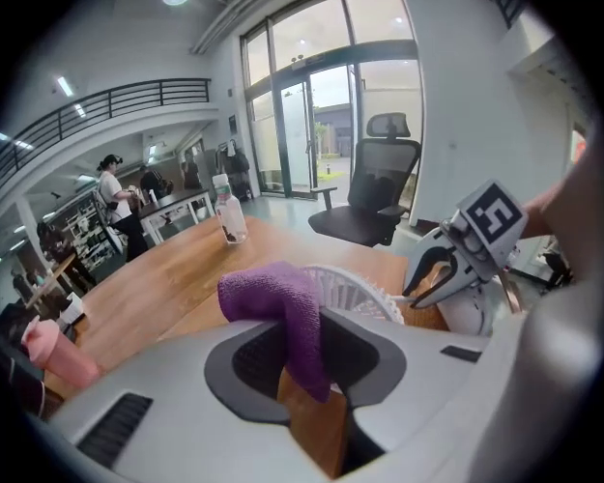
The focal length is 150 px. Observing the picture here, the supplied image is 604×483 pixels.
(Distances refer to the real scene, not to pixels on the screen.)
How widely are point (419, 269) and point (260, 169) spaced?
3.753m

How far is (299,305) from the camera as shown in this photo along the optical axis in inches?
3.33

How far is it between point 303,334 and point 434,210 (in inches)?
91.77

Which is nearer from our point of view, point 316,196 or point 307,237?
point 307,237

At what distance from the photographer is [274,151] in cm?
278.2

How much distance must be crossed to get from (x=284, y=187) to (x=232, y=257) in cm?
293.3

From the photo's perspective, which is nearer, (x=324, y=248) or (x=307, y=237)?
(x=324, y=248)

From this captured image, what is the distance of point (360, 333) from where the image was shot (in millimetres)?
63

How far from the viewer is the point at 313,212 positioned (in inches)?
95.02

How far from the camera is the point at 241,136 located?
2.631m

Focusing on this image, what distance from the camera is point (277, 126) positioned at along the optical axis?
232.8cm

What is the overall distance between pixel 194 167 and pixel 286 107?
8.885ft

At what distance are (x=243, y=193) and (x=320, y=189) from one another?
2886mm

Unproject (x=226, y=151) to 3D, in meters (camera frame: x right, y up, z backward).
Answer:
(-1.704, 2.037, -2.749)

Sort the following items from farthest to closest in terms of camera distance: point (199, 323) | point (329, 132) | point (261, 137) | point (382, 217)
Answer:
point (261, 137) > point (329, 132) > point (382, 217) > point (199, 323)

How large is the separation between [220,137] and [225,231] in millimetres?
4030

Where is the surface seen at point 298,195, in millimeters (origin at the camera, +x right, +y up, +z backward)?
(-82, 980, -3017)

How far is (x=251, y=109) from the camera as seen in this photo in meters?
2.418

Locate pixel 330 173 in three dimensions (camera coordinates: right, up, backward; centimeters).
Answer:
(52.7, 127.8, -255.2)

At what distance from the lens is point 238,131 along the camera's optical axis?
102.08 inches

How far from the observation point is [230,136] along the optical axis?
2754 mm

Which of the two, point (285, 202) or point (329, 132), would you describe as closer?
point (329, 132)

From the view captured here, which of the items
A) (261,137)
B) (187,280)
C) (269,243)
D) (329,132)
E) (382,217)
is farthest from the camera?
(261,137)
